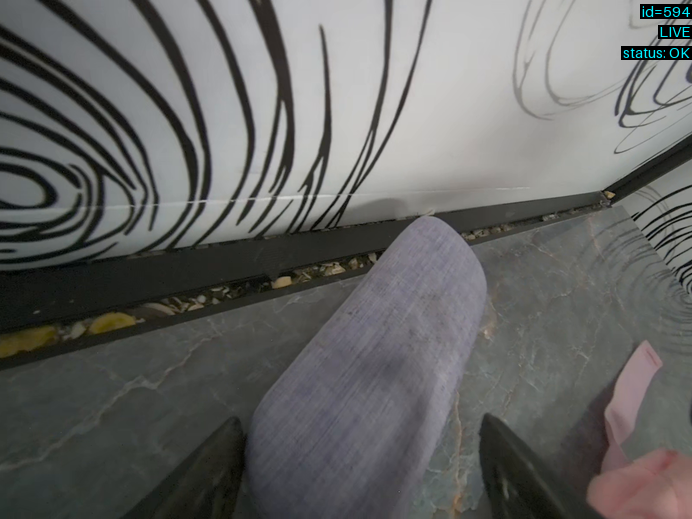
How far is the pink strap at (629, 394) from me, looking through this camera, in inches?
I'd estimate 9.3 inches.
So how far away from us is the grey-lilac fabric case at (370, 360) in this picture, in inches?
I'd estimate 4.1 inches.
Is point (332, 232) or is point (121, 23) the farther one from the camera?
Point (332, 232) is the farther one.
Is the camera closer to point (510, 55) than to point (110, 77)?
no
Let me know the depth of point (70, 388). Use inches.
The camera is 3.9 inches from point (70, 388).
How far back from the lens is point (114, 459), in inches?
Its depth is about 3.8 inches.
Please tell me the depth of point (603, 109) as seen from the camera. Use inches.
9.4 inches, roughly.
